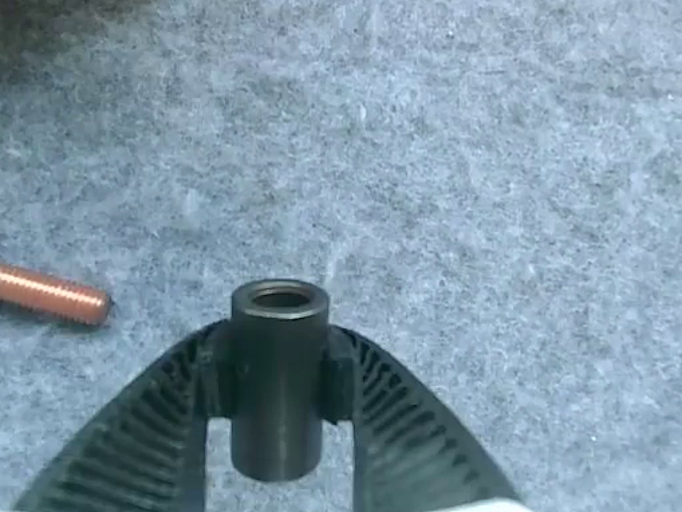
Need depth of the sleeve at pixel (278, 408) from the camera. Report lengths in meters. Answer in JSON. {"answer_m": 0.120}
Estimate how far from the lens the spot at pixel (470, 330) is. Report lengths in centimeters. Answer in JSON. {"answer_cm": 17.1}
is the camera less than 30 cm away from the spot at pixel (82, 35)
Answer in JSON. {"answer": true}
